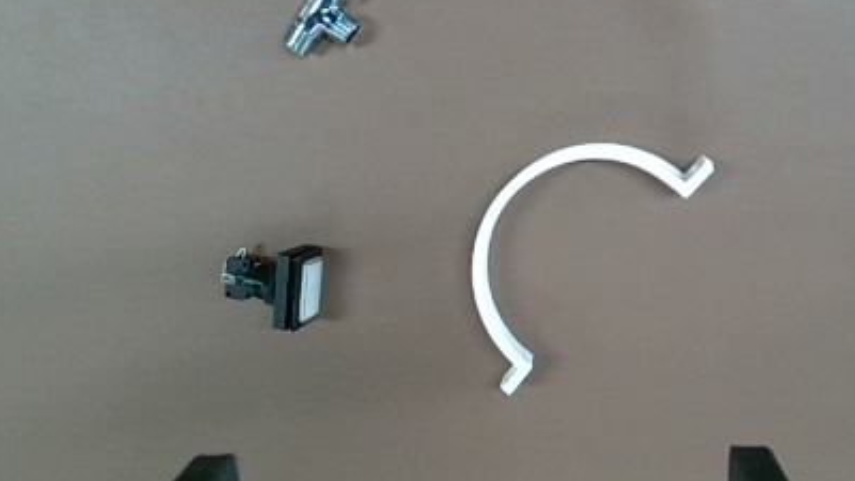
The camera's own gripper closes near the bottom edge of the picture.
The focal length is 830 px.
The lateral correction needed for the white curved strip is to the right.
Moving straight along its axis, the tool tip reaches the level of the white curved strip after 35.8 centimeters.
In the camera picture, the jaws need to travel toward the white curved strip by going up.
